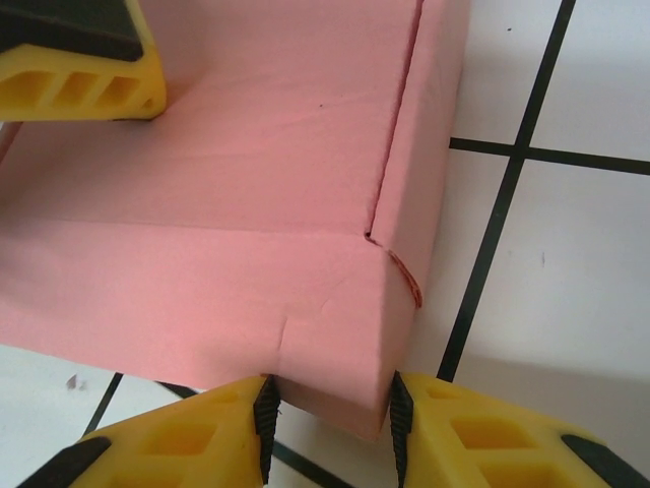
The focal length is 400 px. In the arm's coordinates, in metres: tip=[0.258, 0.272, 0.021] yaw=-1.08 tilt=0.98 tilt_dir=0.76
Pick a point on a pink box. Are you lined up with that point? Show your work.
Pink box: at (231, 238)
Spot straight below the gripper: (333, 396)
Offset right in the image ≈ -0.016 m
Offset up in the image ≈ 0.034 m
Image right, in the arm's axes = (cos(yaw), sin(yaw)) = (cos(-1.08), sin(-1.08)) = (0.471, -0.882)
Image up, in the arm's axes = (-sin(yaw), cos(yaw)) = (0.882, 0.471)
Move = offset right × image right + offset up × image up = -0.016 × (0.471, -0.882) + 0.034 × (0.882, 0.471) = (0.022, 0.030) m
Target = tip + move = (0.258, 0.272) + (0.022, 0.030) = (0.280, 0.302) m
Length of the move = √(0.022² + 0.030²) = 0.037 m
Lined up (within 0.02 m)? 0.037 ≥ 0.02, so no
